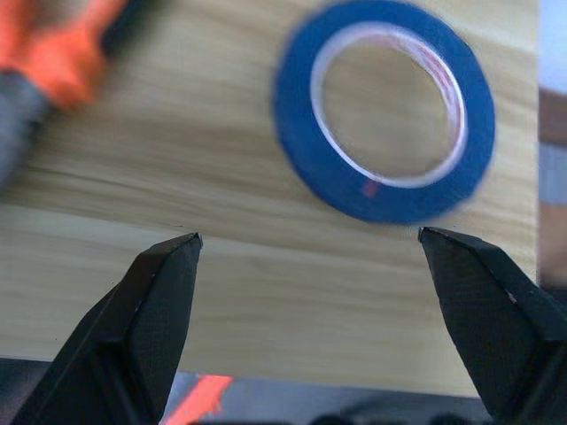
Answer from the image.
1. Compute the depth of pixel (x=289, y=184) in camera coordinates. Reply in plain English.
It's roughly 0.161 m from the lens.
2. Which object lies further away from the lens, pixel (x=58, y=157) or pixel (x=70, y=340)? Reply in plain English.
Farther: pixel (x=58, y=157)
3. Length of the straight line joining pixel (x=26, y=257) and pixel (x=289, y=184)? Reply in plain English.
My estimate is 0.109 m.
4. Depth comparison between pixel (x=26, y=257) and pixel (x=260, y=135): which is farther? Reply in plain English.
Farther: pixel (x=260, y=135)
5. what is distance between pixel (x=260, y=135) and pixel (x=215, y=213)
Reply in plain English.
Looks like 0.042 m.
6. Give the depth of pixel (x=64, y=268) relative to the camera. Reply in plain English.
Roughly 0.129 m from the viewpoint.
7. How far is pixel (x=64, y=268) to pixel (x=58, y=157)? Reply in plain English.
~0.044 m
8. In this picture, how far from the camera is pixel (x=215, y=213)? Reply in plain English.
It's roughly 0.150 m from the lens.
